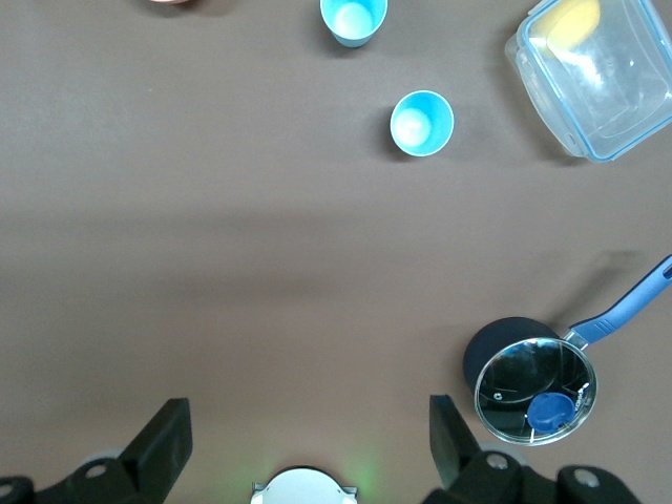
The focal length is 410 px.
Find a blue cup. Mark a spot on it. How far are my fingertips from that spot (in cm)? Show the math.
Where the fingertips would meet: at (311, 401), depth: about 16.4 cm
Blue cup: at (423, 120), depth: about 55.3 cm
Ahead = object depth - fingertip depth = 55.3 - 16.4 = 38.9 cm
Right of the fingertips: about 12.7 cm
Down from the fingertips: about -24.2 cm
Distance = sqrt(ahead^2 + right^2 + down^2) = sqrt(38.9^2 + 12.7^2 + (-24.2)^2) = 47.5 cm
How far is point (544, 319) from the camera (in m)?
0.635
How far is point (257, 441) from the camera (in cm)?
70.5
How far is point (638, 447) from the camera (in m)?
0.665
